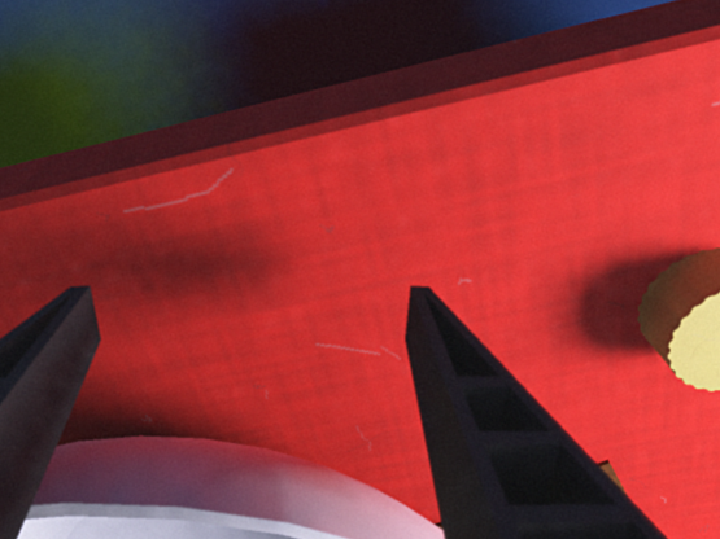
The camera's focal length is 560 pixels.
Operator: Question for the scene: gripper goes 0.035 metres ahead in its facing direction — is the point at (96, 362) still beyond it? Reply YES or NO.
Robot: NO
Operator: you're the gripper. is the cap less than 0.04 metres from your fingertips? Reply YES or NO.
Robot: NO
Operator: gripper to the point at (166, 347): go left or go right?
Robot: Left
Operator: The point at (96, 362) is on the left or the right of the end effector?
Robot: Left
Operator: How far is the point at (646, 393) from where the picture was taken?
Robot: 0.141 metres
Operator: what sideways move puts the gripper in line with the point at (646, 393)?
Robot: 0.095 metres to the right
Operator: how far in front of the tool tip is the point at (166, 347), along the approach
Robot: 0.019 metres
